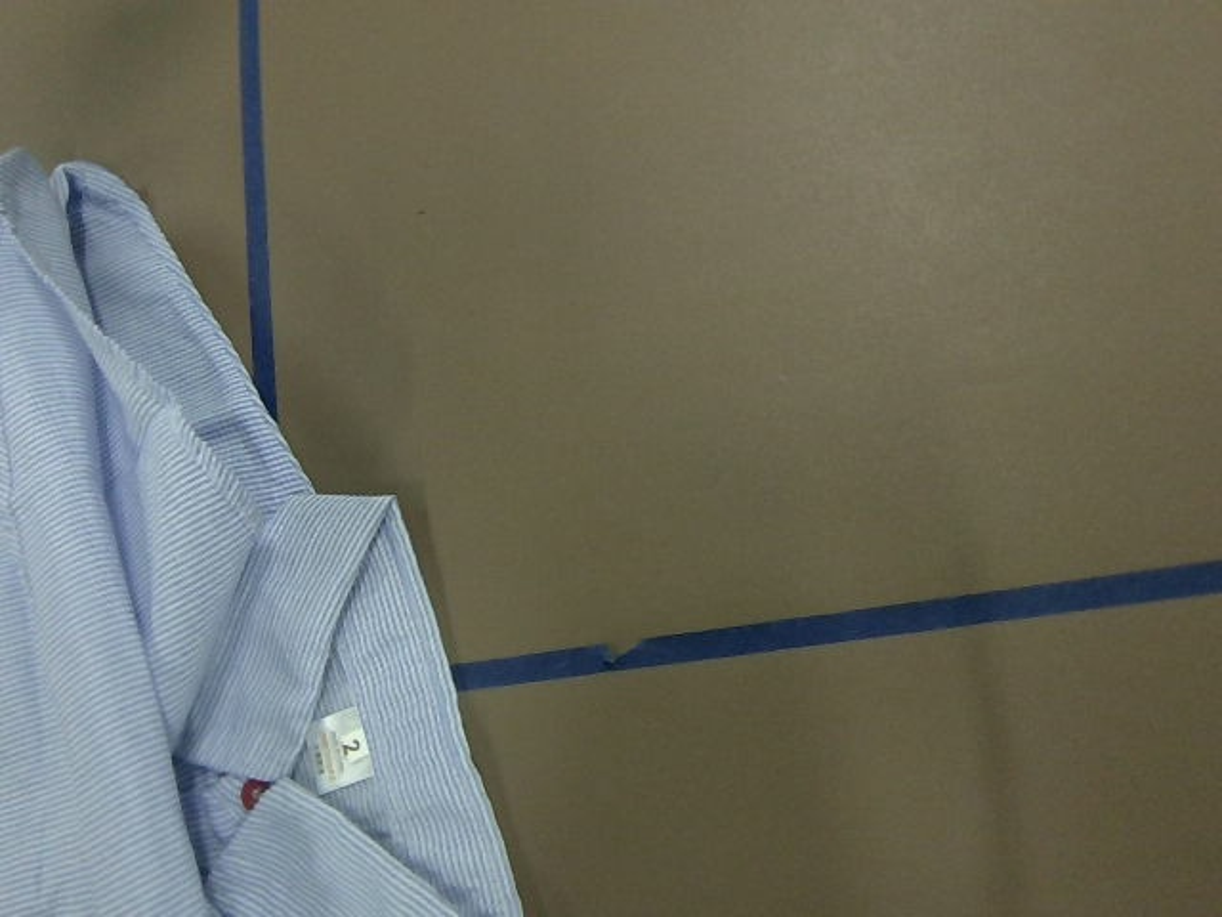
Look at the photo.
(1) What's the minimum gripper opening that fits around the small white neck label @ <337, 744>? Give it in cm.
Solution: 2.1 cm.
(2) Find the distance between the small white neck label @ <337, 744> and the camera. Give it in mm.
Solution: 312 mm.
